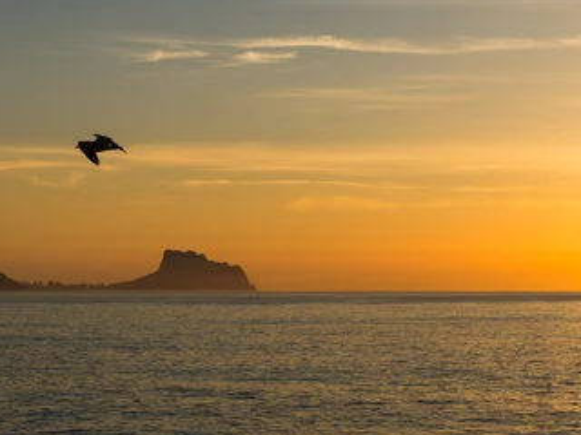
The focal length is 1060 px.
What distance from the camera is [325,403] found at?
61.5 meters

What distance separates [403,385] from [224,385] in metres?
12.6

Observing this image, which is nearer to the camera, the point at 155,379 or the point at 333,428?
the point at 333,428

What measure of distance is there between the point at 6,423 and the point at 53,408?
661cm

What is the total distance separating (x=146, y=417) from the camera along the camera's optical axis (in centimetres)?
5592

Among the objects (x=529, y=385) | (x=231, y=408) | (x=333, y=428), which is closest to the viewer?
(x=333, y=428)

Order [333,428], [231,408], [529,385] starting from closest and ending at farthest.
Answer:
[333,428] < [231,408] < [529,385]

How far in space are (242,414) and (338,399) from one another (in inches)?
336

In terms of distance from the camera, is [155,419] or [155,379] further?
[155,379]

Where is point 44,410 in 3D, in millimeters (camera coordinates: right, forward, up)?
(-13697, 59794, -10827)

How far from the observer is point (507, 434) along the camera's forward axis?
1924 inches

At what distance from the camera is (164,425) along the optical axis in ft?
174

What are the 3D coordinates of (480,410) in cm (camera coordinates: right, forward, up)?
(1074, 5891, -1097)

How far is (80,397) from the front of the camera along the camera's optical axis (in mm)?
66847

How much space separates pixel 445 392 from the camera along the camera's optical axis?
6877 cm

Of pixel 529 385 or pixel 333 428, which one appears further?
pixel 529 385

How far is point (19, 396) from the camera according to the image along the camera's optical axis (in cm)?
6714

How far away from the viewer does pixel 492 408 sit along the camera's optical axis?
5971 centimetres

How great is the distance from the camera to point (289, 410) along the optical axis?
2289 inches

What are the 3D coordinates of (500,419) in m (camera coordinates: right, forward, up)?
(11.01, 54.54, -10.65)

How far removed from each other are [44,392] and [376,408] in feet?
77.5

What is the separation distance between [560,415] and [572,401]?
8.12 m

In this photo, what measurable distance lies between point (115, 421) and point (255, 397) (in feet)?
41.5
